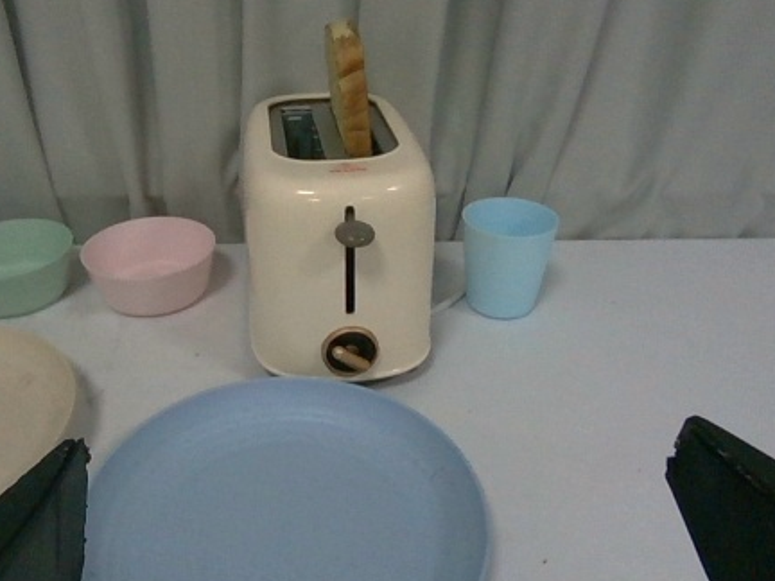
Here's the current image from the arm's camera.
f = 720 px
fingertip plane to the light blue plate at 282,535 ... 8.0 inches
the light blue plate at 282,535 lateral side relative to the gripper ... left
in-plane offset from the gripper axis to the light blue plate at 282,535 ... left by 0.6 inches, then down by 10.1 inches
